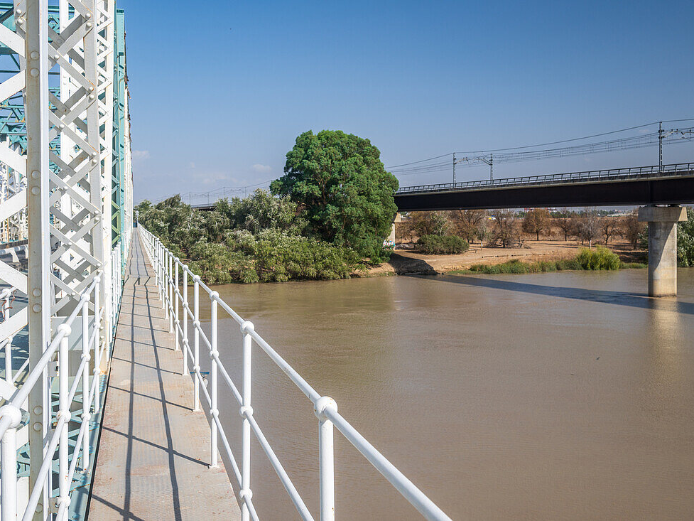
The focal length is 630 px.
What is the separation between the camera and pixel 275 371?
44.2 feet

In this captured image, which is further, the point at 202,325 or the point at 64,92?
the point at 202,325

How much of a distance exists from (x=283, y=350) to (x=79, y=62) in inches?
428

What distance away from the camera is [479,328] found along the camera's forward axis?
19680 millimetres

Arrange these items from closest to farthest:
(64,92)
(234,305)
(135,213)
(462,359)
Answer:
(64,92) → (462,359) → (234,305) → (135,213)

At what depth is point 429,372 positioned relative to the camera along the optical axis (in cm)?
1382

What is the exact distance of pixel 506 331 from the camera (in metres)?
19.1

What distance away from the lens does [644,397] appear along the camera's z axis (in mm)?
12060

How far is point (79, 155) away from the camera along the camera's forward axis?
20.2 ft

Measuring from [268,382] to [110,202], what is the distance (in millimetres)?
5909

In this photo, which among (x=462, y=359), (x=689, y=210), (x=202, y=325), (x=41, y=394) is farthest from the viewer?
(x=689, y=210)

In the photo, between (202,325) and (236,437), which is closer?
(236,437)

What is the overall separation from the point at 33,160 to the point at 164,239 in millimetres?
40077

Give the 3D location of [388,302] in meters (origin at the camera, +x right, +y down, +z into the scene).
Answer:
(1.71, 1.74, 25.87)

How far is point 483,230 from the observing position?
57.9 meters

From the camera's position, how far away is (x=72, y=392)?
3.02 metres

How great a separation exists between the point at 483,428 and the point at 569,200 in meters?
23.9

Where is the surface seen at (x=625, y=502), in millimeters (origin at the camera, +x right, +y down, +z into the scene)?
(3359, 2922, 7533)

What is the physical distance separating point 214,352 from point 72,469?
1.25 metres

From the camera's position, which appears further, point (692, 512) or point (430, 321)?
point (430, 321)

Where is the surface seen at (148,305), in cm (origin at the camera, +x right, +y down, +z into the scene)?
(-365, 82, 1148)

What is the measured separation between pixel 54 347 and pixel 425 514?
70.2 inches

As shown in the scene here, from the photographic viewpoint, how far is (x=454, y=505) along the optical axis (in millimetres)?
7545
